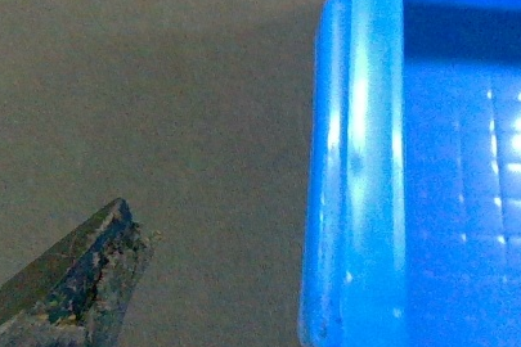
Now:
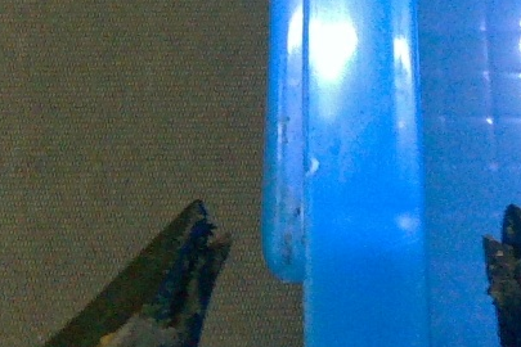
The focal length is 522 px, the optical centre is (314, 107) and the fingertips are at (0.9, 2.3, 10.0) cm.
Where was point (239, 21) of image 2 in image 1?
[261, 142]
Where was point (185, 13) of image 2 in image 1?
[218, 133]
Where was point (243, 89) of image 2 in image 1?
[262, 200]
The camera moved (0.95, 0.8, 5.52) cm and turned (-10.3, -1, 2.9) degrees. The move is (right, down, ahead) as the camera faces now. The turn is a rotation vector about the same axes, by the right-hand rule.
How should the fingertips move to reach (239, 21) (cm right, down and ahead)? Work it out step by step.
In image 1: (261, 142)
Lens distortion: small
Corrected for the turn = (261, 142) rotated by (10.3, 1, -2.9) degrees = (269, 50)
Parallax in x = 269 - 239 = 30 px
Pixels from centre = 269 - 314 = -45 px
Depth = (focal length * move right - pixels from centre * move ahead) / parallax = (522 * 0.95 - (-45) * 5.52) / 30 = (495.9 - (-248.4)) / 30 = 744.3 / 30 = 24.8 cm
Right of the camera = (x - centre x) * depth / focal length = (239 - 314) * 24.8 / 522 = -3.6 cm
Down from the camera = (y - centre y) * depth / focal length = (21 - 107) * 24.8 / 522 = -4.1 cm
From the fingertips = (right, down, depth) - fingertips = (-3.6, -4.1, 24.8) - (0.9, 2.3, 10.0) = (-4.5, -6.4, 14.8) cm
Is that point where the fingertips would close? no
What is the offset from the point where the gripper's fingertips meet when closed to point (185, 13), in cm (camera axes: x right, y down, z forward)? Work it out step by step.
In image 1: (218, 133)
Lens distortion: small
Corrected for the turn = (218, 133) rotated by (10.3, 1, -2.9) degrees = (226, 43)
Parallax in x = 226 - 185 = 41 px
Pixels from centre = 226 - 314 = -88 px
Depth = (focal length * move right - pixels from centre * move ahead) / parallax = (522 * 0.95 - (-88) * 5.52) / 41 = (495.9 - (-485.76)) / 41 = 981.66 / 41 = 23.9 cm
Right of the camera = (x - centre x) * depth / focal length = (185 - 314) * 23.9 / 522 = -5.9 cm
Down from the camera = (y - centre y) * depth / focal length = (13 - 107) * 23.9 / 522 = -4.3 cm
From the fingertips = (right, down, depth) - fingertips = (-5.9, -4.3, 23.9) - (0.9, 2.3, 10.0) = (-6.8, -6.6, 13.9) cm
Is that point where the fingertips would close? no
